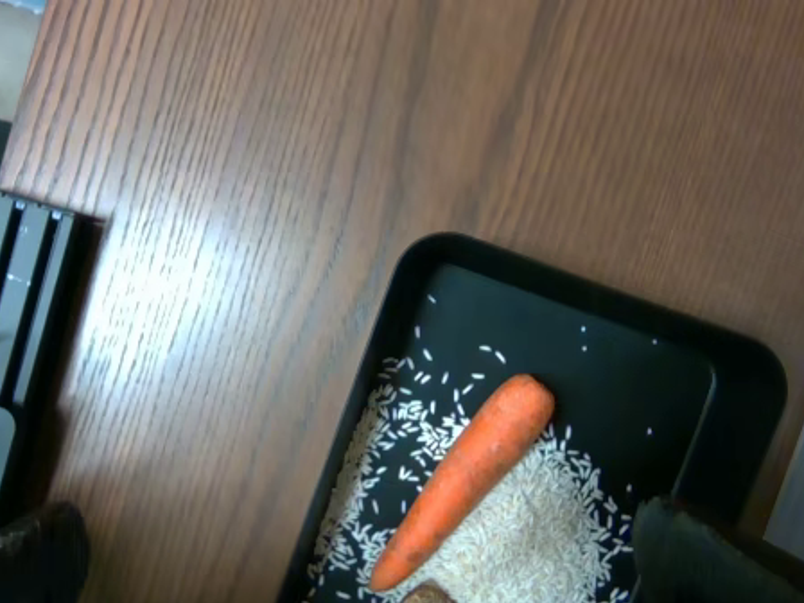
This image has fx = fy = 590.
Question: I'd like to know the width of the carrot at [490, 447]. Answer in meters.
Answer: about 0.026 m

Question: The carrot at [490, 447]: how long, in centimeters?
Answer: about 13.4 cm

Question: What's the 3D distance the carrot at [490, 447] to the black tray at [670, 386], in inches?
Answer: about 4.0 in

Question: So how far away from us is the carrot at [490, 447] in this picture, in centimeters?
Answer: about 28.1 cm

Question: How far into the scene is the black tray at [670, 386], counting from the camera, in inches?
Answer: about 11.7 in

